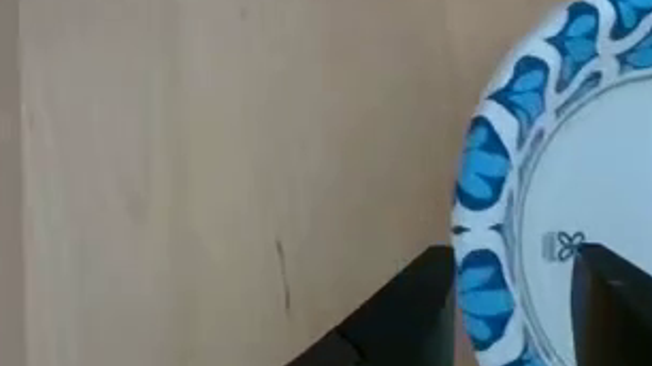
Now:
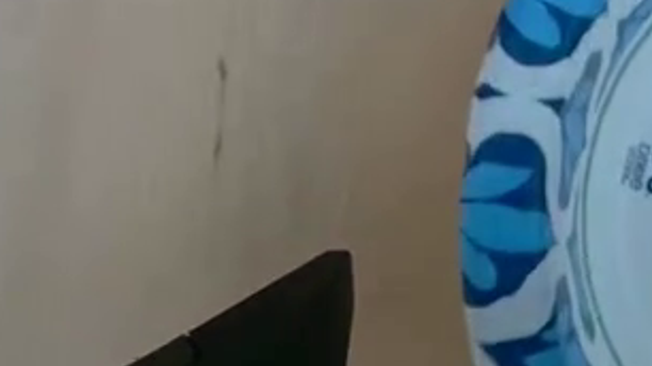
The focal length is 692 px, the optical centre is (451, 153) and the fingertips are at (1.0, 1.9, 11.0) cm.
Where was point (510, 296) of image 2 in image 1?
[499, 340]
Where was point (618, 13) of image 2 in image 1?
[517, 165]
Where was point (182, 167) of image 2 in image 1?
[267, 318]
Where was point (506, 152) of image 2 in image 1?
[477, 260]
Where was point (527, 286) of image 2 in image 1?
[507, 332]
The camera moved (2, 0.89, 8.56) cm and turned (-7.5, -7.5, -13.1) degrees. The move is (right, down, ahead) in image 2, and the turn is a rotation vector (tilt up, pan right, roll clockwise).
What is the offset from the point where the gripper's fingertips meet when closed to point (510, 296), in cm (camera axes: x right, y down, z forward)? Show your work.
Match in image 1: (499, 340)
Lens distortion: small
Without the rotation = (499, 340) rotated by (7.5, 7.5, 13.1) degrees = (555, 264)
Shift in x = 555 - 510 = 45 px
Pixels from centre = 555 - 451 = 104 px
Depth = (focal length × move right - pixels from centre × move ahead) / shift = (692 × 2 - 104 × 8.56) / 45 = (1384 - 890.24) / 45 = 493.76 / 45 = 11.0 cm
Right of the camera = (x - centre x) × depth / focal length = (510 - 451) × 11.0 / 692 = 0.9 cm
Down from the camera = (y - centre y) × depth / focal length = (296 - 153) × 11.0 / 692 = 2.3 cm
Offset = (right, down, depth) - fingertips = (0.9, 2.3, 11.0) - (1.0, 1.9, 11.0) = (-0.1, 0.4, 0.0) cm
Would closing now pinch that exact spot? yes
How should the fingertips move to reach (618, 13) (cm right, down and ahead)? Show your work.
Match in image 1: (517, 165)
Lens distortion: small
Without the rotation = (517, 165) rotated by (7.5, 7.5, 13.1) degrees = (616, 100)
Shift in y = 100 - 13 = 87 px
Pixels from centre = 100 - 153 = -53 px
Depth = (focal length × move down - pixels from centre × move ahead) / shift = (692 × 0.89 - (-53) × 8.56) / 87 = (615.88 - (-453.68)) / 87 = 1069.56 / 87 = 12.3 cm
Right of the camera = (x - centre x) × depth / focal length = (618 - 451) × 12.3 / 692 = 3.0 cm
Down from the camera = (y - centre y) × depth / focal length = (13 - 153) × 12.3 / 692 = -2.5 cm
Offset = (right, down, depth) - fingertips = (3.0, -2.5, 12.3) - (1.0, 1.9, 11.0) = (2.0, -4.4, 1.3) cm
Would closing now pinch that exact spot? no
